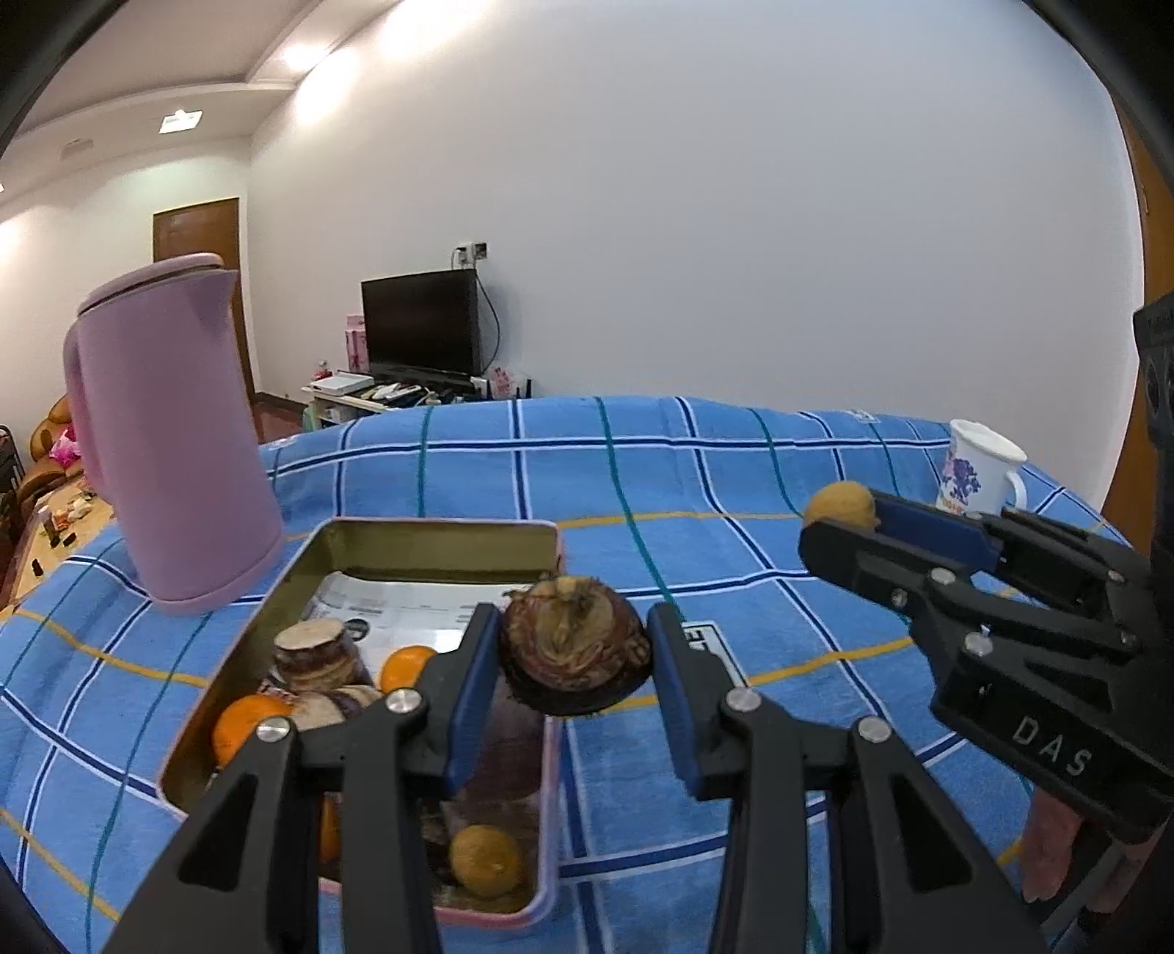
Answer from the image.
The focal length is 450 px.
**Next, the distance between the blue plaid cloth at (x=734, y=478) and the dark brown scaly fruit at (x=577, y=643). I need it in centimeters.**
31.1 cm

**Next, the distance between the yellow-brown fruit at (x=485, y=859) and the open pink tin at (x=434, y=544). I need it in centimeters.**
18.0 cm

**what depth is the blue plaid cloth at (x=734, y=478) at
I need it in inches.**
14.8 in

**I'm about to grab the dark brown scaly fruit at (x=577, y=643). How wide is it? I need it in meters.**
0.036 m

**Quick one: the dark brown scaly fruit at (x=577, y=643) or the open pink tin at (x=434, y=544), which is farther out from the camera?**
the open pink tin

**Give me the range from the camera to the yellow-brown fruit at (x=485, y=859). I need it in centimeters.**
10.8 cm

